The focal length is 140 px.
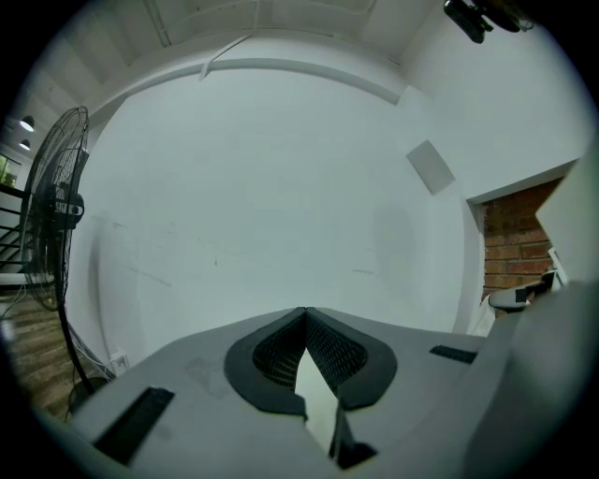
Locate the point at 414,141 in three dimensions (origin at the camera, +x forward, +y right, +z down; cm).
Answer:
(56.2, 61.4, -53.7)

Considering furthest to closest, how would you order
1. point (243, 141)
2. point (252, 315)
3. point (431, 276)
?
point (431, 276), point (243, 141), point (252, 315)

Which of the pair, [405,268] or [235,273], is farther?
[405,268]

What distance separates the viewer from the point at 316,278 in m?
0.411

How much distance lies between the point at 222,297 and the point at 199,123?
2.264ft

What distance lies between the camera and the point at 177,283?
35.3cm

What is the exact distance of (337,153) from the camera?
47.2 cm

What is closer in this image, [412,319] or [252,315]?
[252,315]

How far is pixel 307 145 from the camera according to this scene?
459mm

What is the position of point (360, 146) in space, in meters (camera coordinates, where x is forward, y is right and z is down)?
(0.493, 0.239, -0.380)

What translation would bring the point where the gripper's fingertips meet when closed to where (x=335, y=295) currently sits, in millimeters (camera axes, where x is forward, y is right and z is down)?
(302, 95, 119)

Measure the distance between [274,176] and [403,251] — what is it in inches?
20.96

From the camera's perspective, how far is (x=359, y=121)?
0.515 metres

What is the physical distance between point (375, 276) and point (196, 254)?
58.0cm

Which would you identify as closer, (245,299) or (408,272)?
(245,299)

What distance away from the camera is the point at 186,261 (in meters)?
0.366

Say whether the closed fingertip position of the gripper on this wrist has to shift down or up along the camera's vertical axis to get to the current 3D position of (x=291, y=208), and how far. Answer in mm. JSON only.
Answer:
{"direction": "up", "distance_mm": 149}

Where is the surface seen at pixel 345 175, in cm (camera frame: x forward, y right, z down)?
(46.5, 15.5, -22.7)

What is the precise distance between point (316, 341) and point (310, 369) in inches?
14.40

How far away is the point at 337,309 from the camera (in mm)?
408

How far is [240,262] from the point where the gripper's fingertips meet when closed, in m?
0.337

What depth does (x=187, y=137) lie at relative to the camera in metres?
0.404

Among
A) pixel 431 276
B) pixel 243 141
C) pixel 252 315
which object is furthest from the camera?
pixel 431 276

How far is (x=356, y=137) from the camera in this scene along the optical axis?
19.55 inches

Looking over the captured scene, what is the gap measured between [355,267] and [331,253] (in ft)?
0.299

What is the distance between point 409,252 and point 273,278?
0.503 metres

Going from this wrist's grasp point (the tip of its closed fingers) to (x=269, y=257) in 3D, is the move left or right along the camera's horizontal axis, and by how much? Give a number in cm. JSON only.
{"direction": "left", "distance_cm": 10.4}
